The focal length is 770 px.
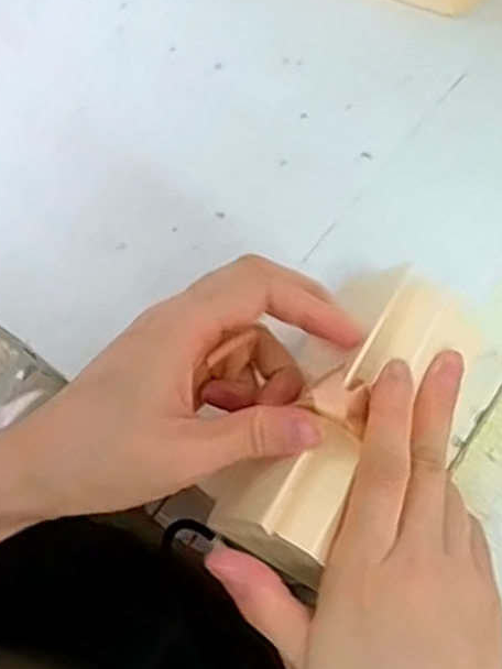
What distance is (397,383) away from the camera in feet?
0.99

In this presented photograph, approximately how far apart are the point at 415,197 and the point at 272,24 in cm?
13.0

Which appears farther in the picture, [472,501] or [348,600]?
[472,501]

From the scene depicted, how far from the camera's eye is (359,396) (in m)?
0.31

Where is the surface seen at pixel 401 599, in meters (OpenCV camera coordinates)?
(0.051, 0.093, 0.278)

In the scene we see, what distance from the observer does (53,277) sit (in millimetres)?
373

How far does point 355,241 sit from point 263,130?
0.261ft

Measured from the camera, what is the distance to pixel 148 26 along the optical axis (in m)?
0.43

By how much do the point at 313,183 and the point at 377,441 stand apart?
0.556 ft

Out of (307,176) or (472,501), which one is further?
(307,176)

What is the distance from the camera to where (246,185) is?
407mm

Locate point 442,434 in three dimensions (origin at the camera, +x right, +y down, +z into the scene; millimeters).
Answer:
(74, 39, 316)

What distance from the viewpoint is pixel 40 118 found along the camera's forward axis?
40.5 centimetres

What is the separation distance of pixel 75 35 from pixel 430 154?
0.21 metres

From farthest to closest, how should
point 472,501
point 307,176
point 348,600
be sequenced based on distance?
1. point 307,176
2. point 472,501
3. point 348,600

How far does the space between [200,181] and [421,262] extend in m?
0.12

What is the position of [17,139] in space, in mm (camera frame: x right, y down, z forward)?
(-127, -105, 400)

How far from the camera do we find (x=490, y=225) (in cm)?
42.3

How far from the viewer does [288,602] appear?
28.4cm

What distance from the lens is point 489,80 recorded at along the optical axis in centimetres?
45.2

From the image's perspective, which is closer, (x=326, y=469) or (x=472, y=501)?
(x=326, y=469)

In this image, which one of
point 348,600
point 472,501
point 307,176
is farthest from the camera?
point 307,176

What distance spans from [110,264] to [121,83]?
0.355 ft
